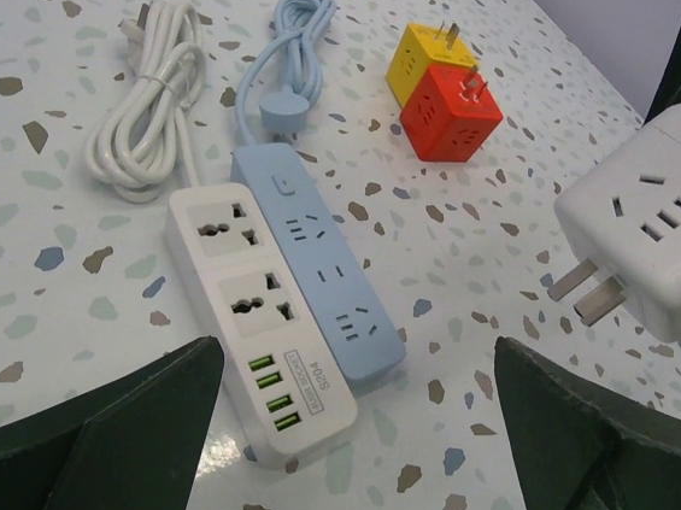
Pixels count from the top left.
**With 12 o'clock as straight ahead, which is closer to the direction of the red plug adapter at pixel <451, 113> for a viewer in front of the camera looking back at it: 3 o'clock or 9 o'clock?**
9 o'clock

**Which vertical line of a 3x3 composition grid lies closer to the red plug adapter at pixel <451, 113>: left or right?**
right

